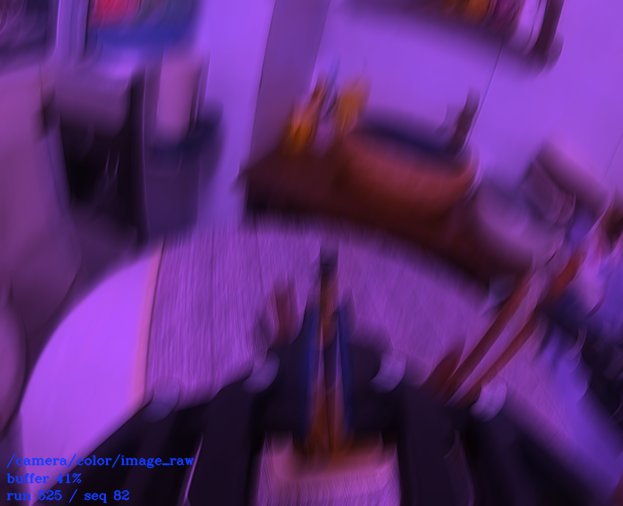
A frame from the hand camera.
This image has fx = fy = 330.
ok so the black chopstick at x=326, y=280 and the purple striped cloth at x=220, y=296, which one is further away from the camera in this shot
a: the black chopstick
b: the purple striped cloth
b
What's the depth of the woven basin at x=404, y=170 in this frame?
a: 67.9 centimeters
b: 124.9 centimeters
a
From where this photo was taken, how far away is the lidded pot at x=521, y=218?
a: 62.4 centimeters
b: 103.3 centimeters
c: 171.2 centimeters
a
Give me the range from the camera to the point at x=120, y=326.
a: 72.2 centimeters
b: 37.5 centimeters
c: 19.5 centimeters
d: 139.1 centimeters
b
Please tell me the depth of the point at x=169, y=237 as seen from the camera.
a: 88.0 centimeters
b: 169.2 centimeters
a
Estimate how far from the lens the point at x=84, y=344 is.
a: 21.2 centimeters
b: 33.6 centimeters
b
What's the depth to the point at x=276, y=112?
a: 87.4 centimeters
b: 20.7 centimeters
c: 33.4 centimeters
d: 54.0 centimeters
a
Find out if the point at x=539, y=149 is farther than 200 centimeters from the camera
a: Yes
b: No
b
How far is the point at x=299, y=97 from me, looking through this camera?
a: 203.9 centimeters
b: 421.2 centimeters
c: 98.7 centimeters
c
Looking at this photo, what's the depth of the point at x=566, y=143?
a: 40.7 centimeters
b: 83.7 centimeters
b
